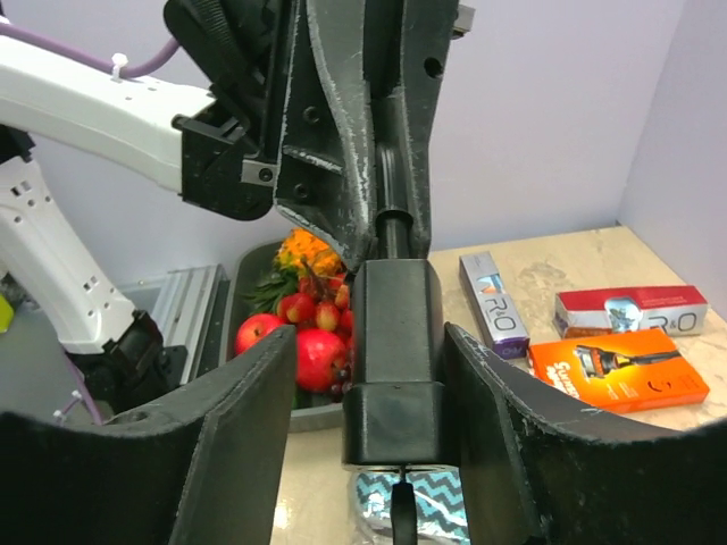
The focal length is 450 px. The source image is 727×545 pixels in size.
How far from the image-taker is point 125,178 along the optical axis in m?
0.685

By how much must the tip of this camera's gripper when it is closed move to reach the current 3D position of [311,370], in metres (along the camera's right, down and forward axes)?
(-0.070, 0.090, 0.379)

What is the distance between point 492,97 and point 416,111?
1.930ft

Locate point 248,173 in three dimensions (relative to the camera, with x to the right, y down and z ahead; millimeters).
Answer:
(-53, -45, 190)

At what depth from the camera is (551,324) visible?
24.86 inches

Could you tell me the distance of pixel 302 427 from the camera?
51.4 centimetres

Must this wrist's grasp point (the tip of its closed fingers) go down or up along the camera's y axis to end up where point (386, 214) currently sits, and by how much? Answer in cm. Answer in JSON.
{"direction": "up", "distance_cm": 3.6}

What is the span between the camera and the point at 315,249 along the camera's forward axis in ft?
2.179

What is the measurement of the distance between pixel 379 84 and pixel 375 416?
0.411 ft

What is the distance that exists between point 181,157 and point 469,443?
257mm

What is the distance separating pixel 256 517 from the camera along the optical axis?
94 millimetres

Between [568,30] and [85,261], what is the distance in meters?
0.674

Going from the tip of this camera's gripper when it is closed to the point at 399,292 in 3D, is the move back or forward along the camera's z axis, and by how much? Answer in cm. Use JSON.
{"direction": "back", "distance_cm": 3.9}

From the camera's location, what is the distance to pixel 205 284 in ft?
2.514

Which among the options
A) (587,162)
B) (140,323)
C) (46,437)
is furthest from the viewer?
(587,162)

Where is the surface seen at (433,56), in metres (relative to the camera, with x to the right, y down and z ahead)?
(0.022, -0.080, 0.158)

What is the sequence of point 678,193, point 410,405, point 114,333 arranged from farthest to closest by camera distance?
point 678,193 > point 114,333 > point 410,405

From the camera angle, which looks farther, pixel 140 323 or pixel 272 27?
pixel 140 323

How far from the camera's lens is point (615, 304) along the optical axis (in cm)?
59.4

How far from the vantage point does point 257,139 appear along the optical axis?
263mm

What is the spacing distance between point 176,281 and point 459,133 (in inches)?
21.13

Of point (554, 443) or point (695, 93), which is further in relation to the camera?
point (695, 93)

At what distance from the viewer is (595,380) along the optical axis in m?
0.524

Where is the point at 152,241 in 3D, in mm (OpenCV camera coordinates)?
(-375, -65, 759)

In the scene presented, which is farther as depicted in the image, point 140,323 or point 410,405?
point 140,323

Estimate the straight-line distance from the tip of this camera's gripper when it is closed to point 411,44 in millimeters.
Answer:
102

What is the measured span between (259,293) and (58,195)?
0.356 meters
